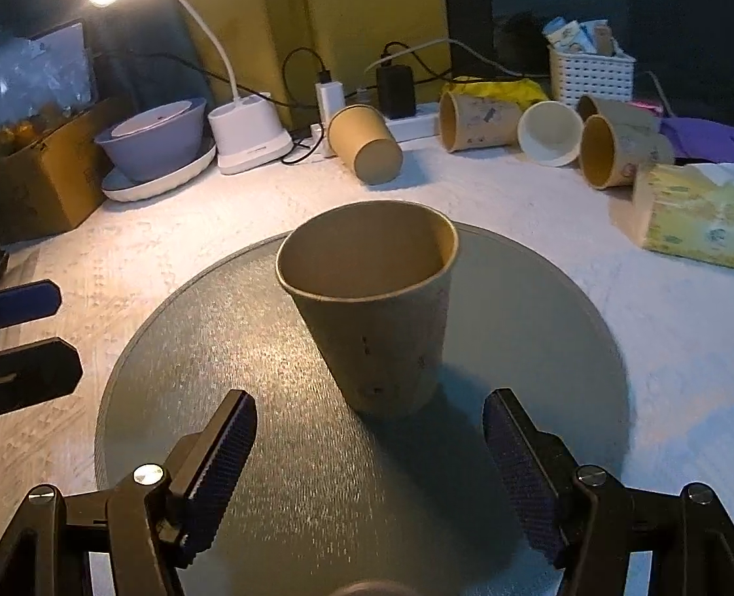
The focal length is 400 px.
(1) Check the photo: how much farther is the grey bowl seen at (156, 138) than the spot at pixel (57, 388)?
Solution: It's 32.4 cm deeper.
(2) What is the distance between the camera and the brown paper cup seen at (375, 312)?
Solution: Around 13.4 cm.
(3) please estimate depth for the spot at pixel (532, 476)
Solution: Its depth is about 7.9 cm.
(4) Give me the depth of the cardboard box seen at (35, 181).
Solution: It's 36.6 cm away.
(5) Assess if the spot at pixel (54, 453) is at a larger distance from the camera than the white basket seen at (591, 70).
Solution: Nope
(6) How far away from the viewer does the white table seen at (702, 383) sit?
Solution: The depth is 16.6 cm.
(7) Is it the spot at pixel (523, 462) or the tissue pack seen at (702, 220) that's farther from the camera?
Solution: The tissue pack seen at (702, 220) lies farther out.
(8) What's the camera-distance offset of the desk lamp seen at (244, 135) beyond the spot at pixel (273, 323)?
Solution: Around 23.6 cm, I think.
